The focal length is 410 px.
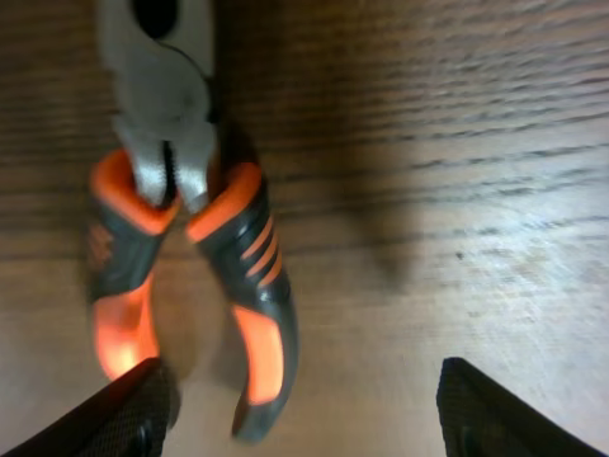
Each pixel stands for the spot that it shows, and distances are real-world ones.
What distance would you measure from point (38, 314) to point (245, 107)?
0.09 m

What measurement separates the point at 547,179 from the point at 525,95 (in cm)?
2.0

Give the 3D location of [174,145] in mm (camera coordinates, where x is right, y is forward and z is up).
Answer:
(-24, 75, 15)

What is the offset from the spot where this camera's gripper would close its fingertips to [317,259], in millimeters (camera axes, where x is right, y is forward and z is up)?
(5, 9, 27)

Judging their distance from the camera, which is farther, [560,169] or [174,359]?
[174,359]

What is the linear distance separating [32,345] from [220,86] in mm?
111

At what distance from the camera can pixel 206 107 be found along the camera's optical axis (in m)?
0.07

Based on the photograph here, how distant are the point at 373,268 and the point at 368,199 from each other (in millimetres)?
20

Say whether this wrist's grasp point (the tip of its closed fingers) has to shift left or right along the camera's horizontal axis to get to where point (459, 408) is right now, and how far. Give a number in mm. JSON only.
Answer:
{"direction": "right", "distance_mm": 32}

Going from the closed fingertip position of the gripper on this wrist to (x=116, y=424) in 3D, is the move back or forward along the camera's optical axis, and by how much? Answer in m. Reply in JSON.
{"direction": "back", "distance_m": 0.026}

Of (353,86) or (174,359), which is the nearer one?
(353,86)

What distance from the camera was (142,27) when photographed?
65 millimetres

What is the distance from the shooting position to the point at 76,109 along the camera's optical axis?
0.09 metres

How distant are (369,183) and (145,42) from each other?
52mm

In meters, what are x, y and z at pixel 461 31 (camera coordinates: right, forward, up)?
(0.028, 0.073, 0.035)

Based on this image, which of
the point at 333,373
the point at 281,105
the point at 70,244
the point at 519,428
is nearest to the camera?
the point at 519,428

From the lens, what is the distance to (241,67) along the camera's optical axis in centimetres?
7.9

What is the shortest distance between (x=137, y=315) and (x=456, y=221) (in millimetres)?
81

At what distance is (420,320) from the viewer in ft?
0.37

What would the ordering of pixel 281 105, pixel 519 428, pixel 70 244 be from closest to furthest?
pixel 519 428, pixel 281 105, pixel 70 244

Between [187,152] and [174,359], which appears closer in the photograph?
[187,152]

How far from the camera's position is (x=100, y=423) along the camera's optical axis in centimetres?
6.4

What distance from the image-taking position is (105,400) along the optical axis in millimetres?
71

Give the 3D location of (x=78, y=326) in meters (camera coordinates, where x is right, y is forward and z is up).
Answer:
(-0.070, 0.125, -0.030)

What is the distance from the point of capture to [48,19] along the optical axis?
0.08 m

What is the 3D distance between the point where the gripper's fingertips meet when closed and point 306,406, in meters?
0.05

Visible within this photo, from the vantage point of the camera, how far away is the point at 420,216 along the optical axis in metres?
0.10
